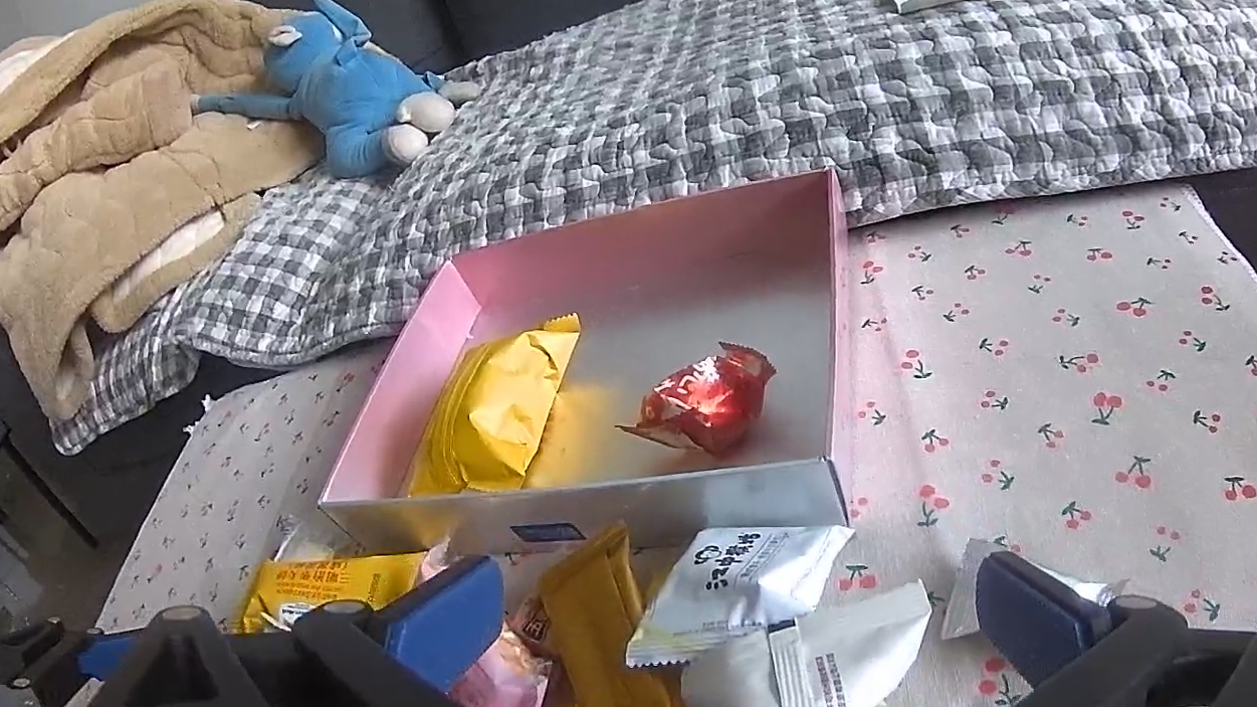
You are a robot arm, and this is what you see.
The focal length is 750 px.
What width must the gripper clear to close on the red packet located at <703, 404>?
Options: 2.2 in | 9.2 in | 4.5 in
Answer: 2.2 in
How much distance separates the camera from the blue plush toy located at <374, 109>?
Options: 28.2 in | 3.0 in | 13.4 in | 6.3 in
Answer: 28.2 in
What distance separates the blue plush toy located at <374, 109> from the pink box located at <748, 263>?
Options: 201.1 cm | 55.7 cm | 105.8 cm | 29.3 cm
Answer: 55.7 cm
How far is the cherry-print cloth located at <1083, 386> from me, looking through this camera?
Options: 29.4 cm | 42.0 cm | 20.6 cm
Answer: 29.4 cm
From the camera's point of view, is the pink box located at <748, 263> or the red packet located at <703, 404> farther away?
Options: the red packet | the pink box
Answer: the pink box
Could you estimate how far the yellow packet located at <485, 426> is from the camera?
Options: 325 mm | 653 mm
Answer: 325 mm
